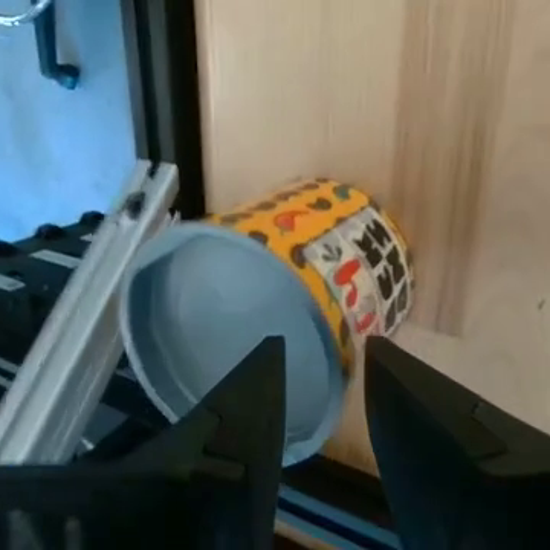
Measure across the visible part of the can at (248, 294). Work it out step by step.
Actual size ≈ 5.7 cm
Opposite edges: (156, 235), (353, 361)
Size in the image = sqrt((353 - 156)^2 + (361 - 235)^2) = 234 px
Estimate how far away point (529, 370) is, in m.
0.145
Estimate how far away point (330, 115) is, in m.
0.150
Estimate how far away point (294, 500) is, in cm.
19.8
